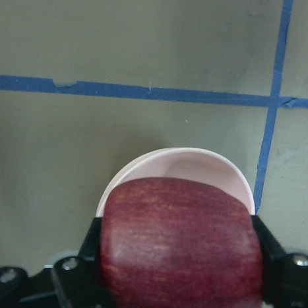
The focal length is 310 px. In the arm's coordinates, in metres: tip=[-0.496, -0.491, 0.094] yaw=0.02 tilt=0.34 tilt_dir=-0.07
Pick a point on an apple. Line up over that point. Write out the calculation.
Apple: at (181, 247)
Spot straight below the gripper: (175, 231)
Error right in the picture ≈ -0.014 m
Error up in the picture ≈ 0.013 m, after correcting for the viewing angle (in raw pixels, the point is below the landing spot)
Picture right, in the arm's axes = (cos(yaw), sin(yaw)) = (cos(0.02), sin(0.02)) = (1.000, 0.020)
Picture up, in the arm's axes = (-sin(yaw), cos(yaw)) = (-0.020, 1.000)
Move = error right × picture right + error up × picture up = -0.014 × (1.000, 0.020) + 0.013 × (-0.020, 1.000) = (-0.014, 0.013) m
New position = tip + move = (-0.496, -0.491) + (-0.014, 0.013) = (-0.510, -0.478) m
Distance to move = √((-0.014)² + 0.013²) = 0.019 m
Lined up before moving (within 0.02 m)? 0.019 < 0.02, so yes
